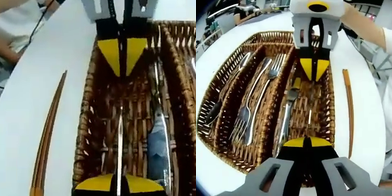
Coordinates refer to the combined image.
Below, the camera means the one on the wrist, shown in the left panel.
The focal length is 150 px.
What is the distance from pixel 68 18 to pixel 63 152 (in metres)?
0.358

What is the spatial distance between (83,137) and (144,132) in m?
0.061

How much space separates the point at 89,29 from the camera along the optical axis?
0.308m

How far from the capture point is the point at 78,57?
0.255 metres

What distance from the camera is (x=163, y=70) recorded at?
17.5 centimetres

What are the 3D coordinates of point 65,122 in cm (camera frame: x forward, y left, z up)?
(18.8, 4.2, -3.1)

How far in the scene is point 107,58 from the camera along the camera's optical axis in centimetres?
15.4

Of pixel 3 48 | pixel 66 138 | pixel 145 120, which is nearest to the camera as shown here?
pixel 145 120

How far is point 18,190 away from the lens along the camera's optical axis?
0.492 ft

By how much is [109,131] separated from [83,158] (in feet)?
0.172

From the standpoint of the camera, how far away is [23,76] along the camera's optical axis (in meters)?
0.275

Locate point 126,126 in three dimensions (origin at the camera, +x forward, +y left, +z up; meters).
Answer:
(0.151, -0.029, -0.029)

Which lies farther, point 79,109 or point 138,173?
point 79,109

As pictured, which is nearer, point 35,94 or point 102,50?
point 102,50

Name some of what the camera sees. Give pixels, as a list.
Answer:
- thin knife [120,148]

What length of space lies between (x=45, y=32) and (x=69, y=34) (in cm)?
10.0

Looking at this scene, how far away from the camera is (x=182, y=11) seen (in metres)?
0.267

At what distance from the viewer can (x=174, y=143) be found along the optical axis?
124 mm
